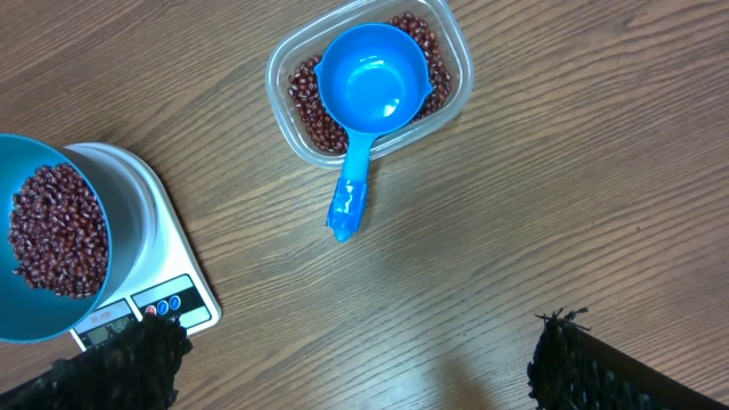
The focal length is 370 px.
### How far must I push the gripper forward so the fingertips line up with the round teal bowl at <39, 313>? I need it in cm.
18.0 centimeters or so.

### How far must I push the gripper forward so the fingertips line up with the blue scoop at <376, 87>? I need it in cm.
26.8 centimeters or so.

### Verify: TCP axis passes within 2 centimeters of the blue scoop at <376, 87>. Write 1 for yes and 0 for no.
0

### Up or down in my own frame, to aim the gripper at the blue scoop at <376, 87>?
In the end effector's frame, pointing straight at the blue scoop at <376, 87> requires the gripper to move up.

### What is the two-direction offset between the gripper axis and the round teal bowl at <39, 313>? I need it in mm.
You'd move 287 millimeters to the left and 152 millimeters down.

